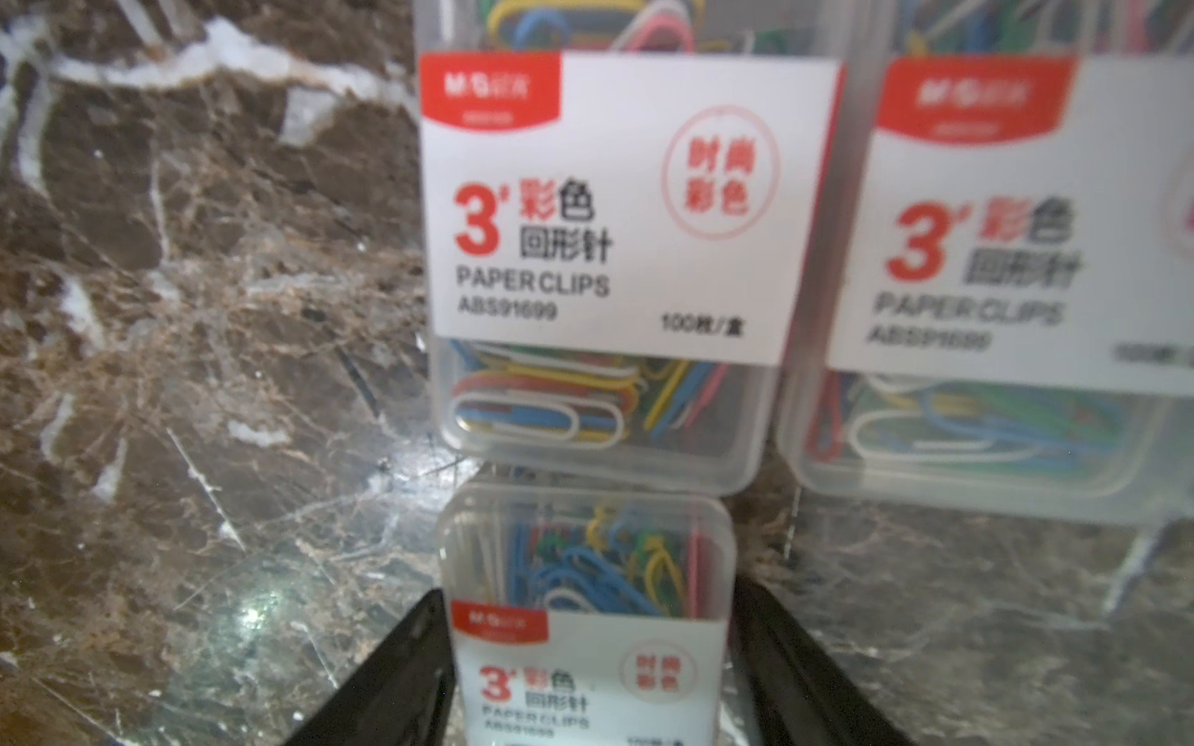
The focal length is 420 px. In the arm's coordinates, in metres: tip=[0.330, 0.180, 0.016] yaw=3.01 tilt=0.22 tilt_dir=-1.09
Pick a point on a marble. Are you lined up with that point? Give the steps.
Marble: pixel (230, 475)
Spot straight below the gripper: (597, 608)
Offset right in the image ≈ -0.094 m
Offset up in the image ≈ 0.022 m
Image right, in the arm's axes = (cos(yaw), sin(yaw)) = (cos(3.01), sin(3.01)) = (-0.991, 0.131)
Image up, in the arm's axes = (-sin(yaw), cos(yaw)) = (-0.131, -0.991)
Move = offset right · image right + offset up · image up = -0.094 · (-0.991, 0.131) + 0.022 · (-0.131, -0.991) = (0.090, -0.034) m
Goal = tip + move = (0.330, 0.180) + (0.090, -0.034) = (0.420, 0.146) m
Distance to move = √(0.090² + (-0.034)²) = 0.096 m
Lined up (within 0.02 m)? 0.096 ≥ 0.02, so no
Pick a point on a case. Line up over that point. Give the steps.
Case: pixel (955, 444)
Spot straight below the gripper: (597, 608)
Offset right in the image ≈ 0.052 m
Offset up in the image ≈ 0.050 m
Image right, in the arm's axes = (cos(yaw), sin(yaw)) = (cos(3.01), sin(3.01)) = (-0.991, 0.131)
Image up, in the arm's axes = (-sin(yaw), cos(yaw)) = (-0.131, -0.991)
Move = offset right · image right + offset up · image up = 0.052 · (-0.991, 0.131) + 0.050 · (-0.131, -0.991) = (-0.058, -0.043) m
Goal = tip + move = (0.330, 0.180) + (-0.058, -0.043) = (0.272, 0.137) m
Distance to move = √((-0.058)² + (-0.043)²) = 0.072 m
Lined up already (within 0.02 m)? 0.072 ≥ 0.02, so no
